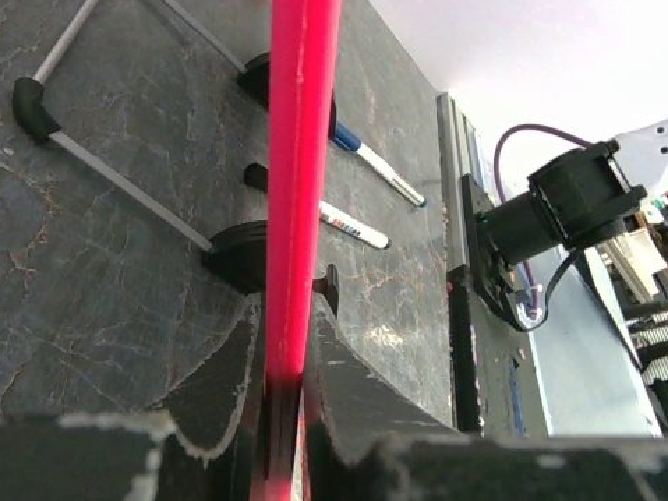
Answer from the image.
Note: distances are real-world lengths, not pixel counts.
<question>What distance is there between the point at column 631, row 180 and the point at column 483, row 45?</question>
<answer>35.7cm.</answer>
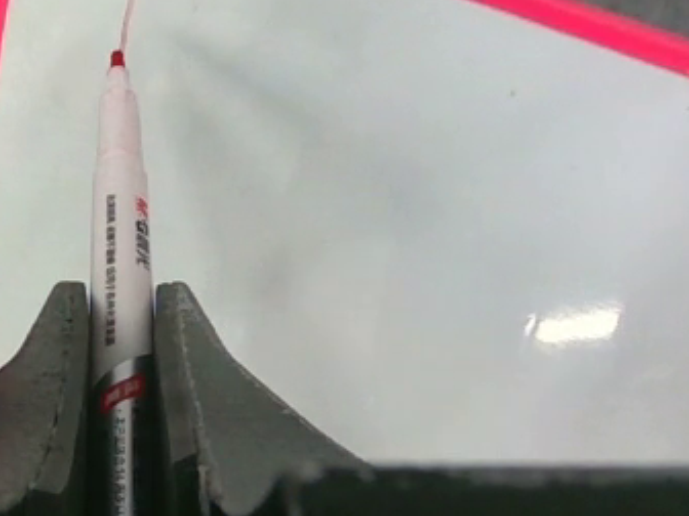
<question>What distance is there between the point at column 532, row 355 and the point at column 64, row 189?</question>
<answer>11.6cm.</answer>
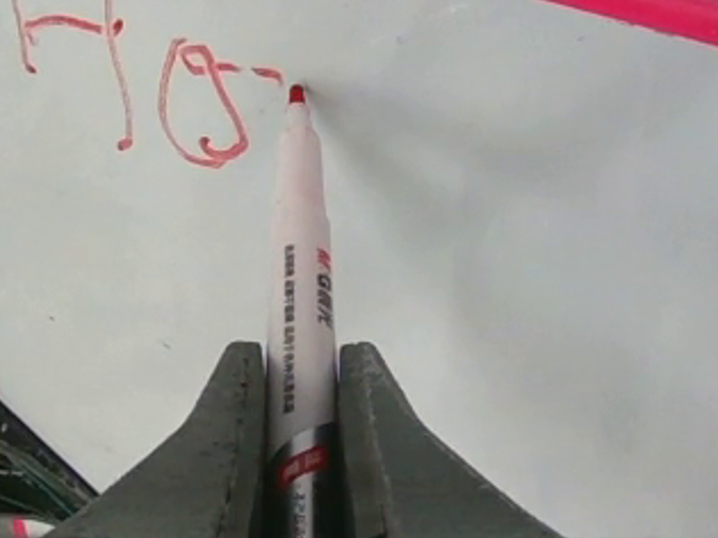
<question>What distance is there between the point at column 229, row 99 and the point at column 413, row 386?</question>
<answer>7.9cm.</answer>
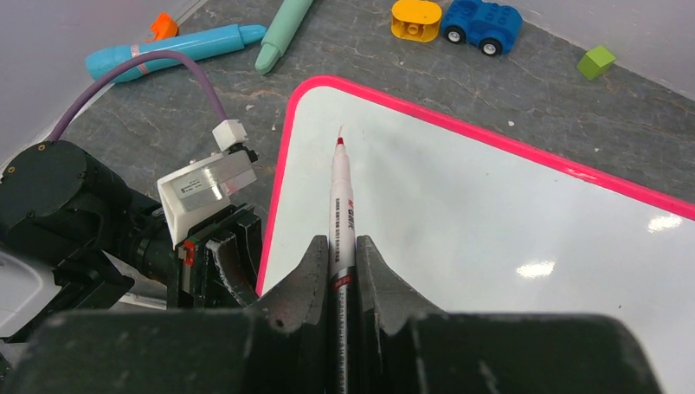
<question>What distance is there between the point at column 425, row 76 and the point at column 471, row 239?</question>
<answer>32.7cm.</answer>
